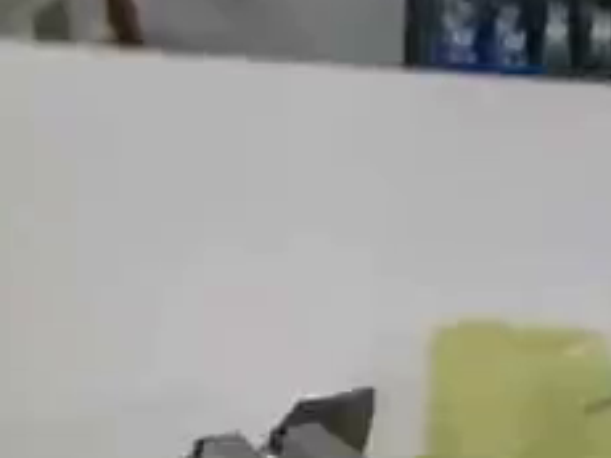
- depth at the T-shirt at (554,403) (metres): 0.26
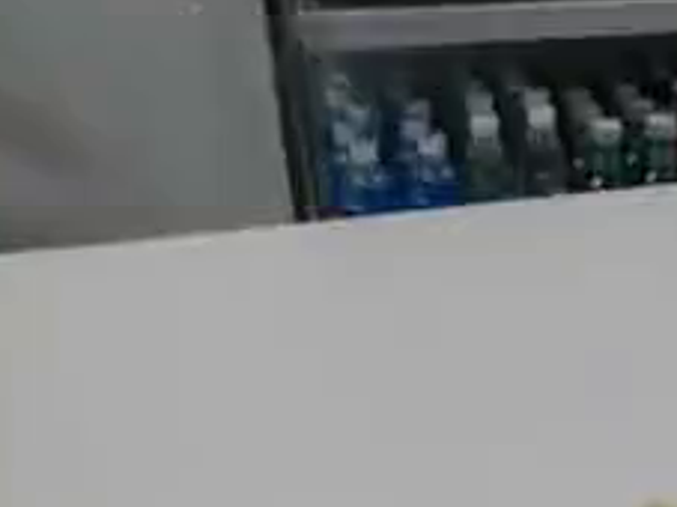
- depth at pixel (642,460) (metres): 0.25
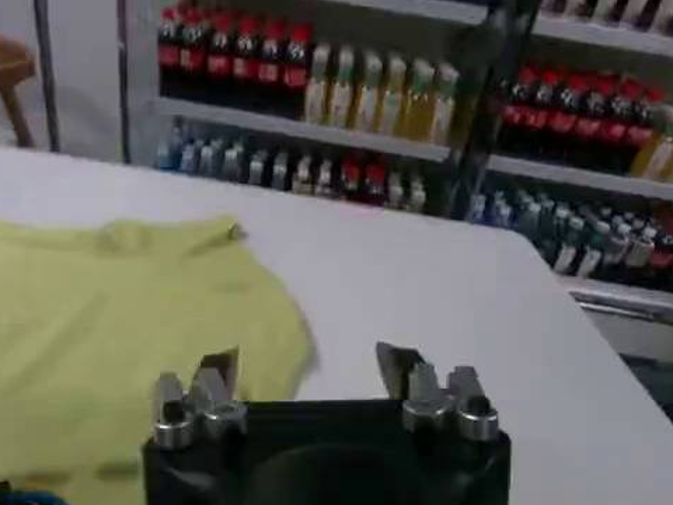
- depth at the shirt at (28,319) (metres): 0.35
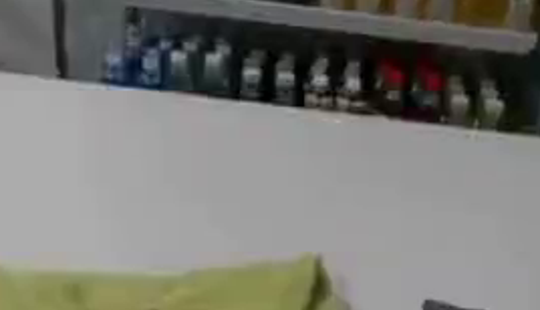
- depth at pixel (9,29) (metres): 2.05
